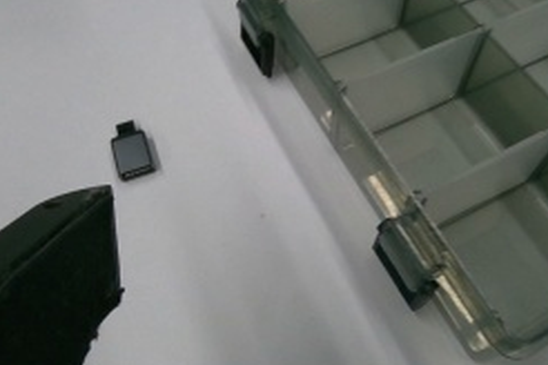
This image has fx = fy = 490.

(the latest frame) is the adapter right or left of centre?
left
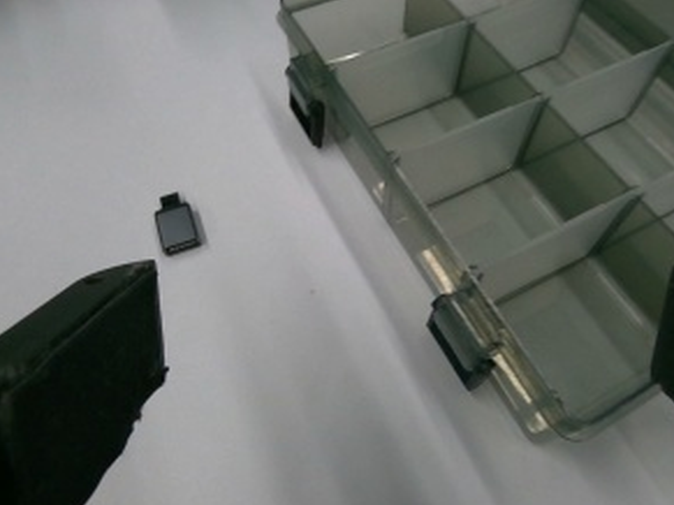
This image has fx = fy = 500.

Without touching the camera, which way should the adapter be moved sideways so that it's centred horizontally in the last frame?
right
